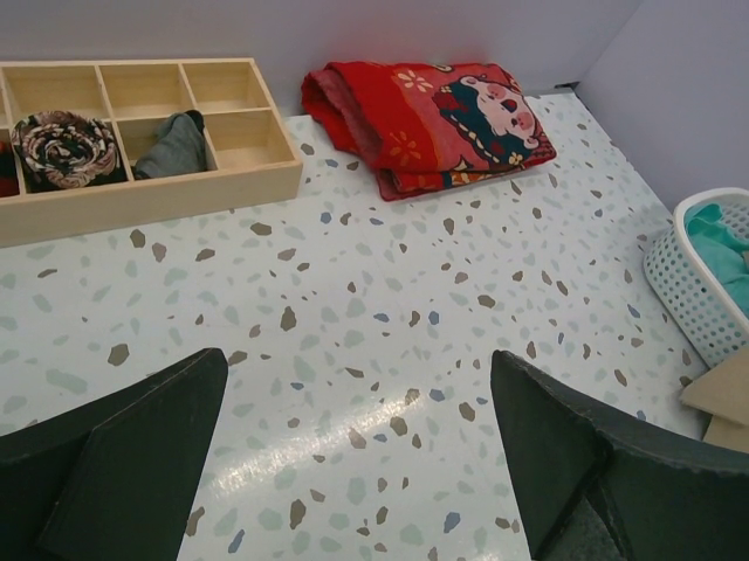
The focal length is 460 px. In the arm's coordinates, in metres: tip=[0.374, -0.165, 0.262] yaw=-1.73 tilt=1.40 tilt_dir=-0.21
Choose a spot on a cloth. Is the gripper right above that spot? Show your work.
Cloth: pixel (433, 127)
Going straight down, the gripper lands at: (279, 478)
Gap right in the picture ≈ 0.130 m
Gap up in the picture ≈ 0.379 m
Picture right, in the arm's axes = (cos(yaw), sin(yaw)) = (cos(-1.73), sin(-1.73)) = (-0.159, -0.987)
Picture up, in the arm's axes = (-sin(yaw), cos(yaw)) = (0.987, -0.159)
Move = gap right * picture right + gap up * picture up = 0.130 * (-0.159, -0.987) + 0.379 * (0.987, -0.159) = (0.353, -0.189) m
Goal = tip + move = (0.374, -0.165) + (0.353, -0.189) = (0.727, -0.354) m
Length of the move = sqrt(0.353^2 + (-0.189)^2) = 0.400 m
Lined up (within 0.02 m)? 0.400 >= 0.02, so no
